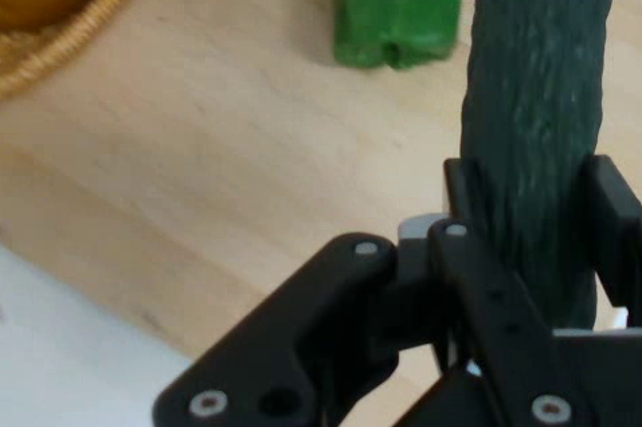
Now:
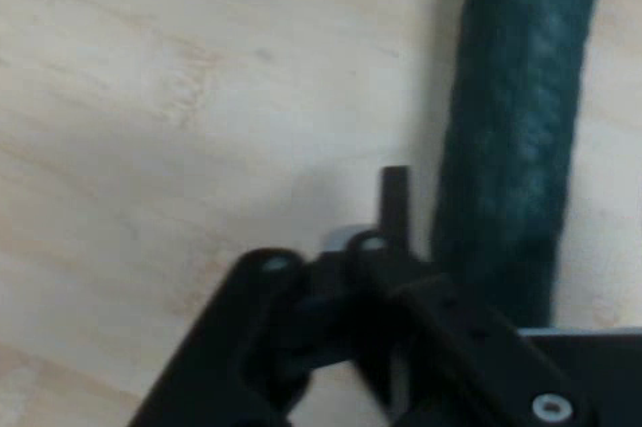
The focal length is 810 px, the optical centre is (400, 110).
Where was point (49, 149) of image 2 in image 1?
[279, 179]
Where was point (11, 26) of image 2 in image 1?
[268, 109]
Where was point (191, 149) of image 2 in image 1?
[353, 191]
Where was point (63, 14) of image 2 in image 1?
[296, 107]
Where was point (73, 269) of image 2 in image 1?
[284, 245]
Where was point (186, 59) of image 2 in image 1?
[357, 141]
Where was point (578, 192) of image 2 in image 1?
hidden
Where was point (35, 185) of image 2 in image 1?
[270, 198]
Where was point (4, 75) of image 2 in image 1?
[261, 136]
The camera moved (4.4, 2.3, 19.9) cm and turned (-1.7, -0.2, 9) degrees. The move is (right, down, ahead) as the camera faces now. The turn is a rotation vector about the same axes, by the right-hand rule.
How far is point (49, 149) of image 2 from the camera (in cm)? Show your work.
Match in image 1: (279, 179)
Lens distortion: small
With the camera's turn undone = (279, 179) rotated by (1.7, 0.2, -9) degrees = (293, 173)
Parallax in x = 293 - 49 = 244 px
Pixels from centre = 293 - 400 = -107 px
Depth = (focal length * move right - pixels from centre * move ahead) / parallax = (810 * 4.4 - (-107) * 19.9) / 244 = (3564 - (-2129.3)) / 244 = 5693.3 / 244 = 23.3 cm
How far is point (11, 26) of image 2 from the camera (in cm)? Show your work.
Match in image 1: (268, 109)
Lens distortion: small
With the camera's turn undone = (268, 109) rotated by (1.7, 0.2, -9) degrees = (270, 106)
Parallax in x = 270 - 11 = 259 px
Pixels from centre = 270 - 400 = -130 px
Depth = (focal length * move right - pixels from centre * move ahead) / parallax = (810 * 4.4 - (-130) * 19.9) / 259 = (3564 - (-2587)) / 259 = 6151 / 259 = 23.7 cm
